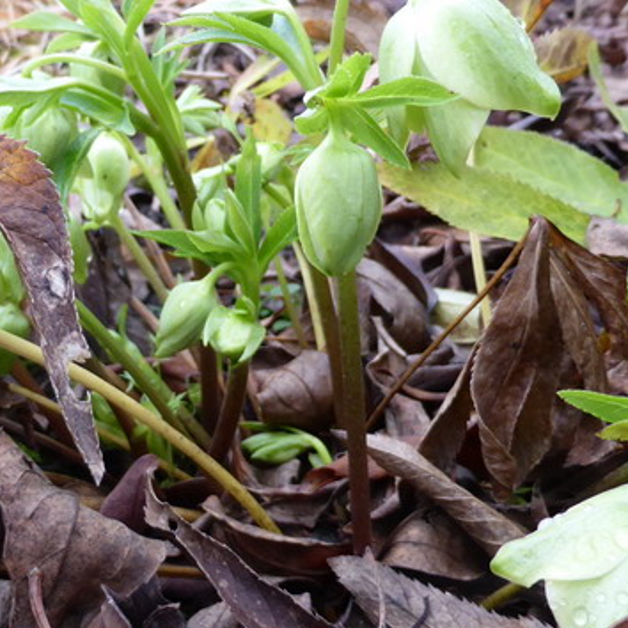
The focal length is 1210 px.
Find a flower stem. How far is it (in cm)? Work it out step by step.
Location: (353, 414)
Edges: (346, 275), (364, 552)
Apparent span = √((364 − 346)² + (552 − 275)²) = 278 px
True span ≈ 6.4 cm
Depth = focal length × true span / apparent span = 1210 × 6.4 / 278 = 27.9 cm
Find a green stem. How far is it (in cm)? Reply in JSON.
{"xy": [73, 371], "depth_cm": 29.1}
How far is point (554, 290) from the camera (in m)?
0.303
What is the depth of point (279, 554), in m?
0.312
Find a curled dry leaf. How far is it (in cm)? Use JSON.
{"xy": [23, 233], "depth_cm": 24.6}
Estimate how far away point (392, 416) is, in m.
0.372
